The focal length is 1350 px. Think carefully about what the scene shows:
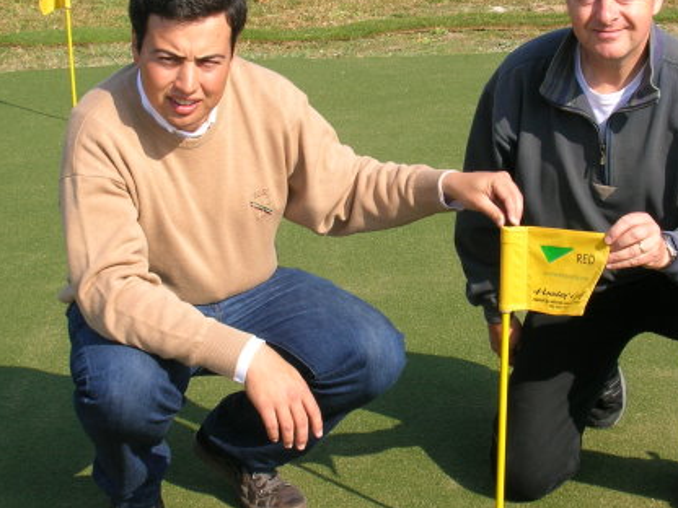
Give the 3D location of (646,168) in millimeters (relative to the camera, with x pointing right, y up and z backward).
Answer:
(684, 190, -2987)

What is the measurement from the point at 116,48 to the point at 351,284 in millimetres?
5046

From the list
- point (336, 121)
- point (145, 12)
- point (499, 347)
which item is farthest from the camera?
point (336, 121)

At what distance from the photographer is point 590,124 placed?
119 inches

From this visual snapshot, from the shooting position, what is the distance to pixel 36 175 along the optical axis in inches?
223

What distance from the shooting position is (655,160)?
2982 millimetres

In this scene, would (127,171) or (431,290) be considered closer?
(127,171)

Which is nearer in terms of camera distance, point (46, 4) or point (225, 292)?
point (225, 292)

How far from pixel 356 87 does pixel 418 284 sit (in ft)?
9.34

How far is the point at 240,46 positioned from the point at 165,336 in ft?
21.6

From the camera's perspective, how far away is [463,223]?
319 cm

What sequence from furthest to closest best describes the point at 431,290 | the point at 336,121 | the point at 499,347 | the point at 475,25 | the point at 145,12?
1. the point at 475,25
2. the point at 336,121
3. the point at 431,290
4. the point at 499,347
5. the point at 145,12

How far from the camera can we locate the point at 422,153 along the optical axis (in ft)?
18.8

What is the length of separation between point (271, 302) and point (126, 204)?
434 mm

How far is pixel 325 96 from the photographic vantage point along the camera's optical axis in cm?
679

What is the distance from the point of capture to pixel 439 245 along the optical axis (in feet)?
15.3

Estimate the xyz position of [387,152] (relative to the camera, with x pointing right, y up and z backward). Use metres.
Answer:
(0.21, 0.44, -5.77)

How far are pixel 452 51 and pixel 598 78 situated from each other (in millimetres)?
5360

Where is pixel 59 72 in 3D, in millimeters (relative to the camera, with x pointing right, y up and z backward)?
(-1584, 1031, -7685)

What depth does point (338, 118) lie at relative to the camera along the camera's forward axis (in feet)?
20.9

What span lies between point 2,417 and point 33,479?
35 centimetres

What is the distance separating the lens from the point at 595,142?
9.92 ft

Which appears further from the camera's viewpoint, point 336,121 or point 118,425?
point 336,121
